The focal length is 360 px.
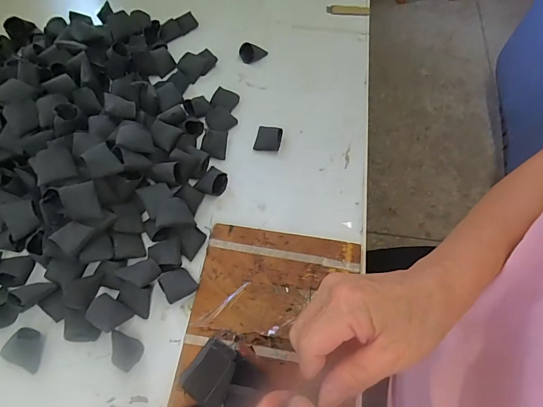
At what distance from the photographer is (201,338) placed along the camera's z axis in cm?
37.3

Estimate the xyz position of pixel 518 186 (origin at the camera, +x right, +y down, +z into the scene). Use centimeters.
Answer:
(20.6, -1.4, 30.3)

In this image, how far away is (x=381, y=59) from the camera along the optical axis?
1.581 m

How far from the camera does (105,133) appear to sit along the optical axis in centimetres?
45.4

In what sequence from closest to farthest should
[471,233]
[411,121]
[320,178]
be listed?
1. [471,233]
2. [320,178]
3. [411,121]

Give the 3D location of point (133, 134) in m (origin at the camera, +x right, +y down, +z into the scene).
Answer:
(-0.163, -0.081, 0.424)

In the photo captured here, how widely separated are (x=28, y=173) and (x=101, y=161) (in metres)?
0.124

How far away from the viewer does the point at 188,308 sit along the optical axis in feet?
1.308

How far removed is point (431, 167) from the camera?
4.662 feet

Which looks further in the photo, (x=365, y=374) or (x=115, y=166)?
(x=115, y=166)

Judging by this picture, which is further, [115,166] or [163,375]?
[115,166]

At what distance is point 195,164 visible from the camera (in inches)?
18.14

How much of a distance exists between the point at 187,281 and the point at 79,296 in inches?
4.47

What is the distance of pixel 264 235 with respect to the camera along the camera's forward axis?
430mm

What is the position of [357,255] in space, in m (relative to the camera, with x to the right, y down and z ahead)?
(0.099, 0.060, 0.417)

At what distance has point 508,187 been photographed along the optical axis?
30.7 centimetres

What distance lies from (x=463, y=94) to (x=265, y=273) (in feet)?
5.037

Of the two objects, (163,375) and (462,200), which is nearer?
(163,375)

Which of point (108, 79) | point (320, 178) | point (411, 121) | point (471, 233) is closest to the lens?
point (471, 233)

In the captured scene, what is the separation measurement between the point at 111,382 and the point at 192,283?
0.126 metres

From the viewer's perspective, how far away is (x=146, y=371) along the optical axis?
37.2 centimetres

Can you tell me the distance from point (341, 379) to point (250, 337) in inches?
6.88

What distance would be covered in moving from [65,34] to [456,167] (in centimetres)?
135.6
